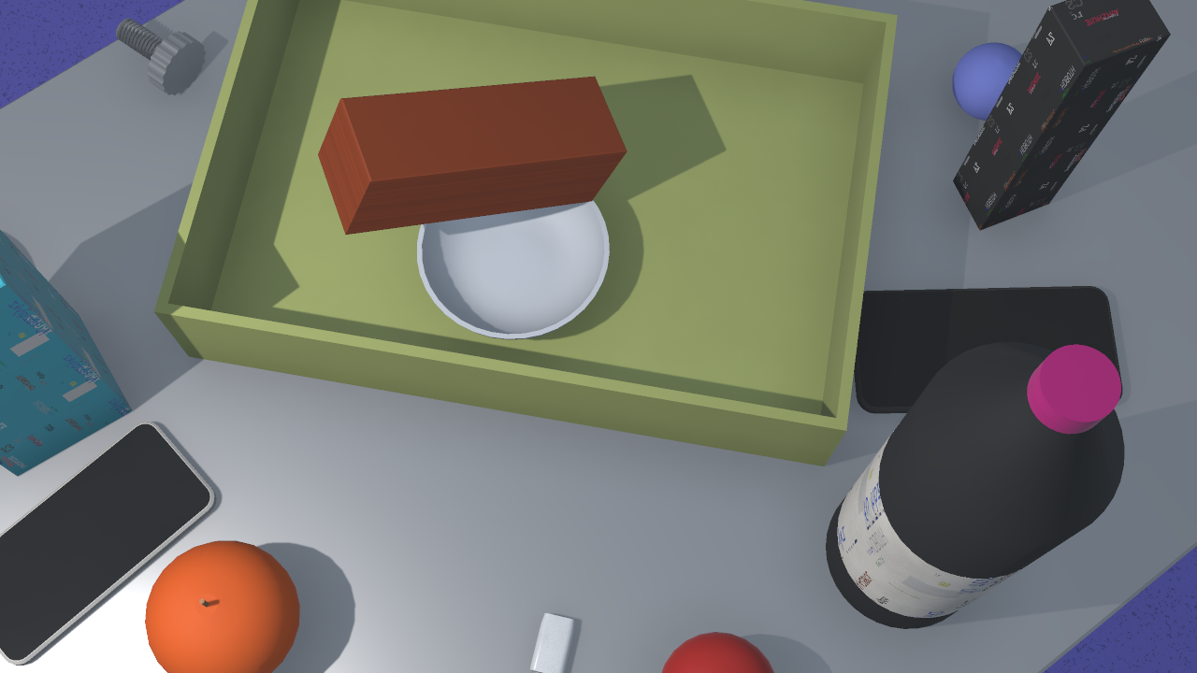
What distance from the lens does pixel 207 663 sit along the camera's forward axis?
73.8 centimetres

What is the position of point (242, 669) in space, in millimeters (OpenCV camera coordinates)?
(-183, 171, 745)

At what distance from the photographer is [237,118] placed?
2.806 feet

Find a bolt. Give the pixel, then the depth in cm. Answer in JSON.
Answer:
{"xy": [165, 56], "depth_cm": 88.7}

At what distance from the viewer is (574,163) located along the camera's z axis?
80.9 cm

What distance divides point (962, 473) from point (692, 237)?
33.6 cm

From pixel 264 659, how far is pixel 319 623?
61 millimetres

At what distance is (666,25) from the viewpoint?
903 millimetres

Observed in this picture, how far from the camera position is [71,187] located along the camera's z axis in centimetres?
89.7

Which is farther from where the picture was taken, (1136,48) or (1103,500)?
(1136,48)

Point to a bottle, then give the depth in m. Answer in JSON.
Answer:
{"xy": [979, 480], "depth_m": 0.580}

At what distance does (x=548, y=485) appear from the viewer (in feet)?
2.745

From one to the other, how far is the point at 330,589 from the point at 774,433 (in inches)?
10.38

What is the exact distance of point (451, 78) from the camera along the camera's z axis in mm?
923

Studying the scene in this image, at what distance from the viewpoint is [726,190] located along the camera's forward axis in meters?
0.899

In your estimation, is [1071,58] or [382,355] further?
[382,355]

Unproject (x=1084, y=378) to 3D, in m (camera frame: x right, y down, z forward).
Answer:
(0.179, 0.015, 0.534)

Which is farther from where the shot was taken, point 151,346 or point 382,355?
point 151,346

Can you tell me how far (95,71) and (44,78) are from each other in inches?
38.53
